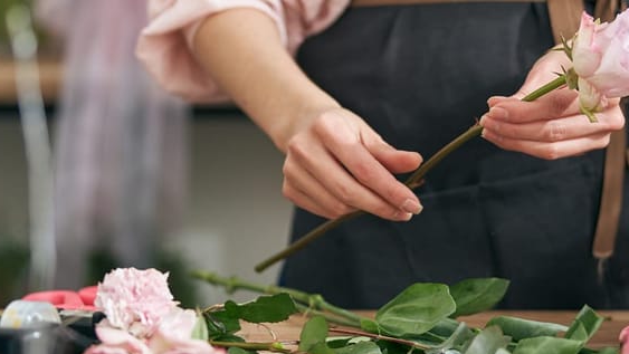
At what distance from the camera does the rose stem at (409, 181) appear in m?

about 1.58 metres

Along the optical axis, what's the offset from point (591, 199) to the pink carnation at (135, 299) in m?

about -0.65 metres

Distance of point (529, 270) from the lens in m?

about 1.97 metres

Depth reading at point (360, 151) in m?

about 1.56 metres

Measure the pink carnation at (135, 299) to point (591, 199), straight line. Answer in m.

about 0.75 metres

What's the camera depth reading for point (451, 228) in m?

about 1.97 metres

